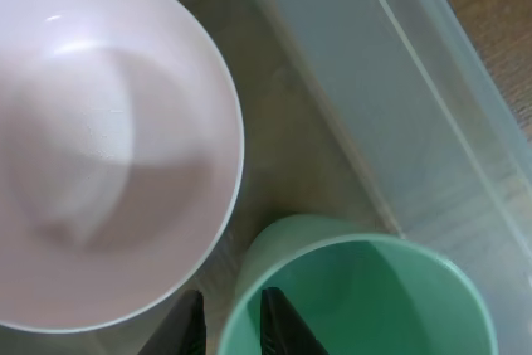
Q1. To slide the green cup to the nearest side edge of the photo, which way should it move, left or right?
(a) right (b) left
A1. (a)

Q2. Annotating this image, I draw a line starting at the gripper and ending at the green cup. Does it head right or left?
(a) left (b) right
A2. (b)

